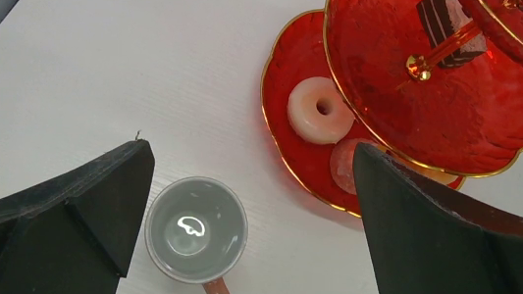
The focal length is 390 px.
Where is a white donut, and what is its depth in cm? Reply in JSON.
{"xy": [320, 117], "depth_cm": 37.2}
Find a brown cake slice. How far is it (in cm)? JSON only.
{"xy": [442, 15], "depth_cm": 30.2}
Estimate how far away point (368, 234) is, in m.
0.13
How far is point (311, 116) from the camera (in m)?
0.37
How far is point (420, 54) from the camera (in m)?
0.32
